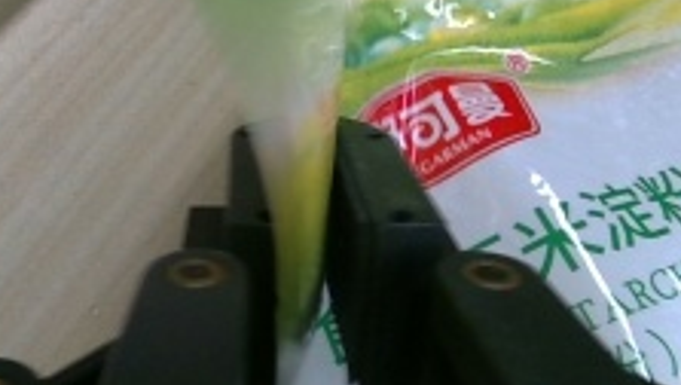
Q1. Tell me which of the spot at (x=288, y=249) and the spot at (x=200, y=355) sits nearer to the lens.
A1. the spot at (x=200, y=355)

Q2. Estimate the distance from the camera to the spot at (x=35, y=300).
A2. 107mm

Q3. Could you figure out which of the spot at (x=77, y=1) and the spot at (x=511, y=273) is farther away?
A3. the spot at (x=77, y=1)

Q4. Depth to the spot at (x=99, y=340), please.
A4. 110mm

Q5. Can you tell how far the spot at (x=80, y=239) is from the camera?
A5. 112mm

